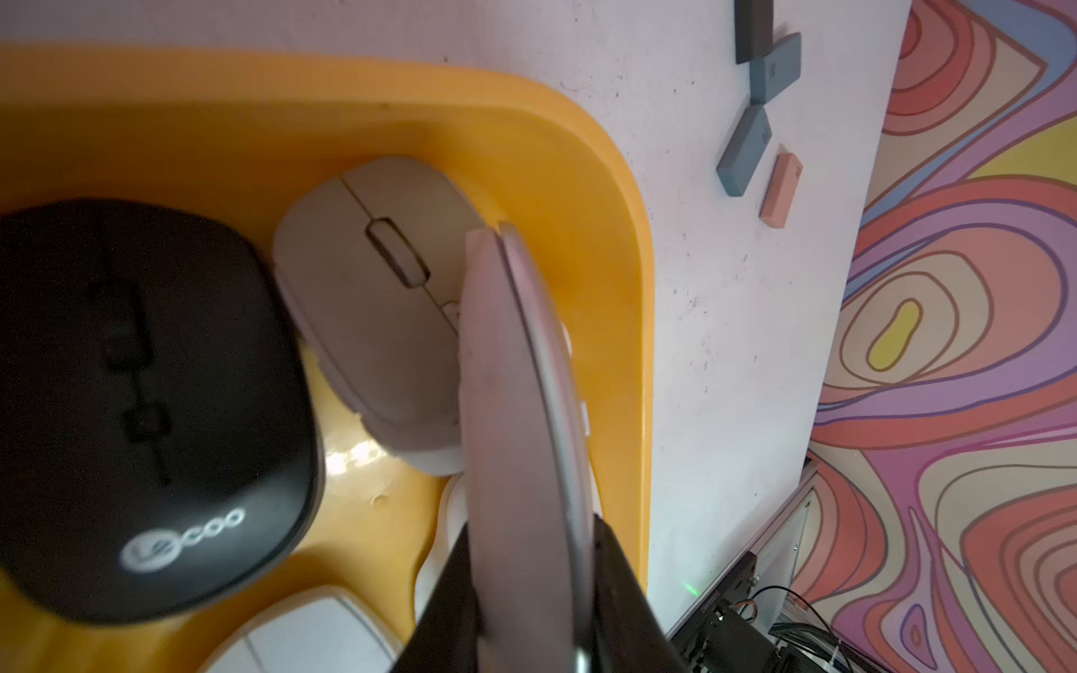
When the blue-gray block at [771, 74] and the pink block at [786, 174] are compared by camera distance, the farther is the pink block.
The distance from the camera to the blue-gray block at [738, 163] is 232 mm.
